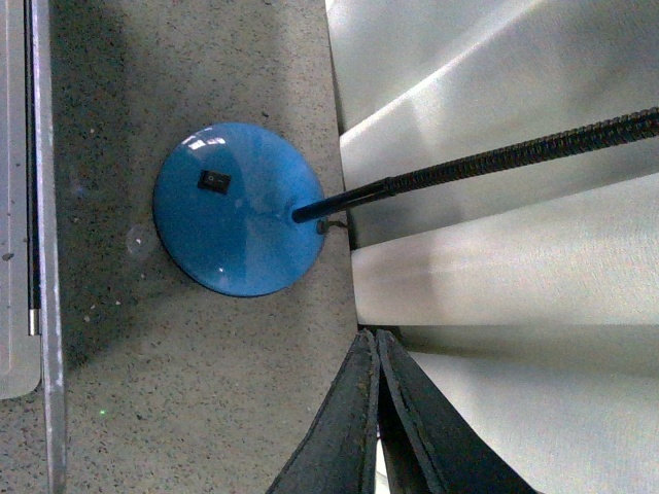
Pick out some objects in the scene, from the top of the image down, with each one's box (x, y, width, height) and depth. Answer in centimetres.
white metal panel: [327, 0, 188, 129]; 40.4 cm
black braided cord: [385, 107, 274, 89]; 13.9 cm
blue round disc: [153, 123, 170, 173]; 30.6 cm
white metal panel: [352, 174, 307, 151]; 19.4 cm
white metal panel: [412, 353, 247, 141]; 21.1 cm

